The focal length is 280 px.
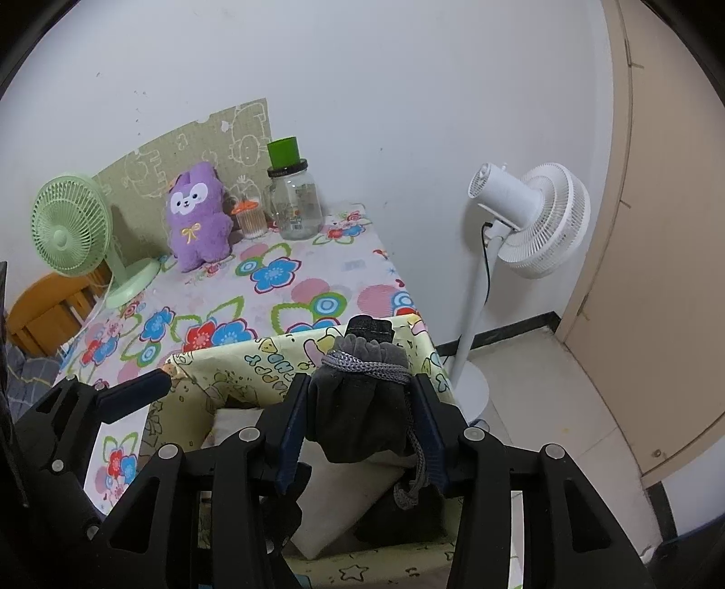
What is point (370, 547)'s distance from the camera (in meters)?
0.127

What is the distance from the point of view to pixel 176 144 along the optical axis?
1.398 feet

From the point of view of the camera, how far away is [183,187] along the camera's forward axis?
0.446 m

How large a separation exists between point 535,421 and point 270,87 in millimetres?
1321

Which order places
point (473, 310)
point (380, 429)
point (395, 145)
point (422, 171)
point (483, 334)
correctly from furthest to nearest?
1. point (483, 334)
2. point (473, 310)
3. point (422, 171)
4. point (395, 145)
5. point (380, 429)

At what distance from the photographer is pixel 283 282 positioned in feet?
1.318

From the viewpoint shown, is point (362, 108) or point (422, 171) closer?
point (362, 108)

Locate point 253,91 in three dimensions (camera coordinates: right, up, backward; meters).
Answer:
(-0.214, 0.442, -0.403)

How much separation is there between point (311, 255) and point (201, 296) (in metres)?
0.197

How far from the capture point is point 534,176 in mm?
503

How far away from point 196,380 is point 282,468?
16.3 centimetres

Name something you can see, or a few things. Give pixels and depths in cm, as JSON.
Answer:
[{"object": "yellow cartoon-print box", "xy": [272, 363], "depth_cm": 18.8}, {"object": "grey drawstring pouch", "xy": [358, 408], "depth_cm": 10.5}]

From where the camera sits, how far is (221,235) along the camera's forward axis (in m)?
0.474

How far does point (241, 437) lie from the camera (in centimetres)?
7.4

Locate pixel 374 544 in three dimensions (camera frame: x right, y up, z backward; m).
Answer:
(0.009, -0.144, -0.127)

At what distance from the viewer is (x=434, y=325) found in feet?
3.121

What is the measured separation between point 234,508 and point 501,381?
1192 mm

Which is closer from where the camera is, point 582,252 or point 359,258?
point 359,258
